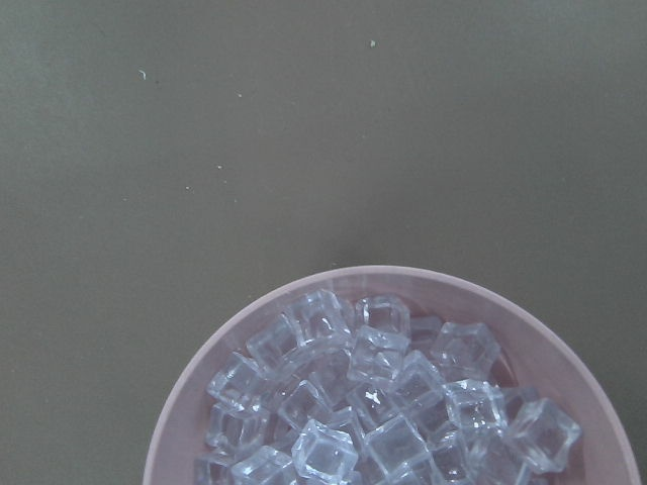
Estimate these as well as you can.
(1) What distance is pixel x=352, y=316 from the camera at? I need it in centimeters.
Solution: Roughly 23cm.
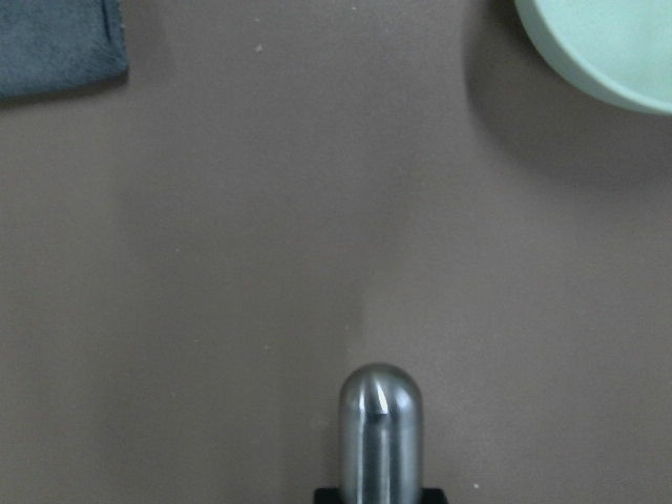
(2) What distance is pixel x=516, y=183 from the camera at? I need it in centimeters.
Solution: Roughly 23cm.
